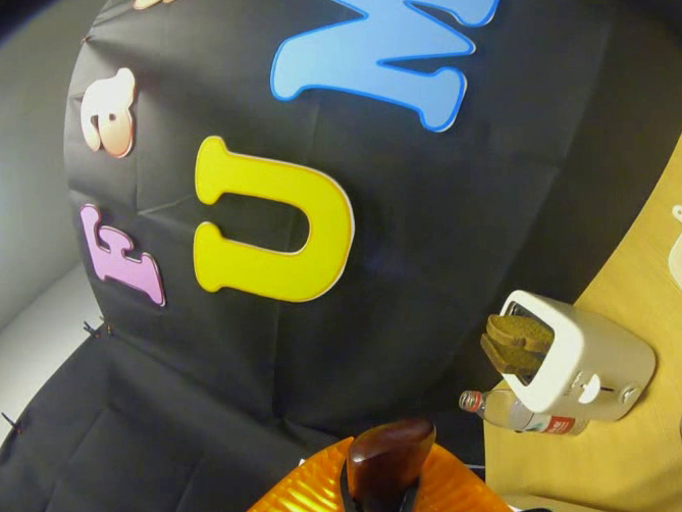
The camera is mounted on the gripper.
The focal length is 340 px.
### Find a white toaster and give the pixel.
(581, 361)

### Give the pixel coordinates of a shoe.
can't see any shoe

